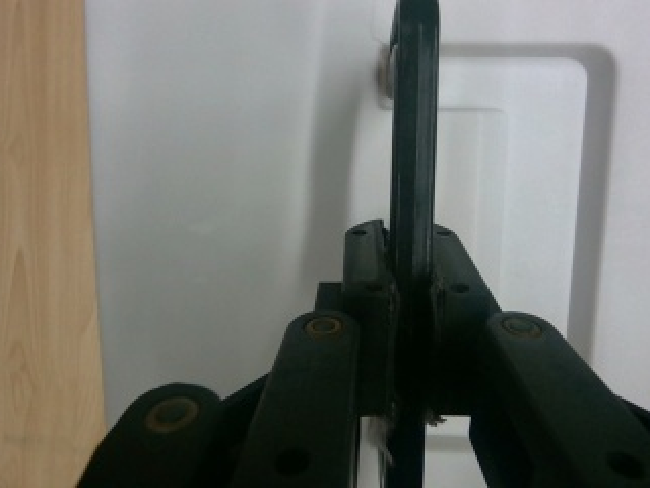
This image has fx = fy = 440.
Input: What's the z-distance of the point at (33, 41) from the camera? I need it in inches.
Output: ~12.9in
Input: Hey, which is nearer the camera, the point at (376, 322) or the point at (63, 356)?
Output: The point at (376, 322)
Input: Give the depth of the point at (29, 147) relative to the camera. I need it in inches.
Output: ~13.4in
